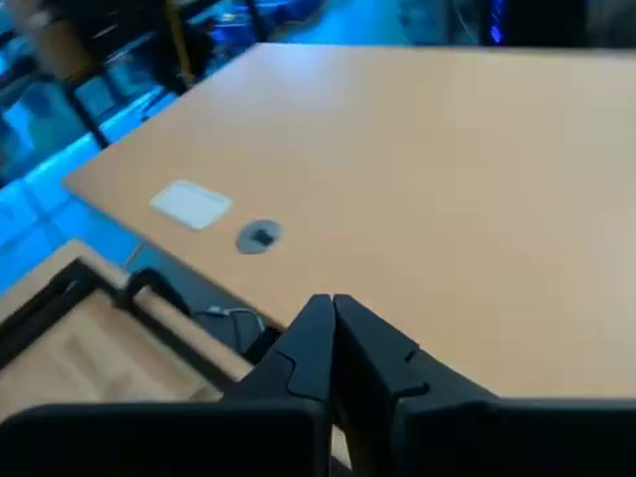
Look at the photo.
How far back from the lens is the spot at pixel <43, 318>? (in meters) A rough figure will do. 0.65
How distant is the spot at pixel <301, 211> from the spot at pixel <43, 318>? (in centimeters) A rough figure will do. 44
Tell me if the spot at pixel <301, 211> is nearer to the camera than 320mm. No.
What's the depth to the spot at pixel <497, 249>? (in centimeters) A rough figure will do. 54
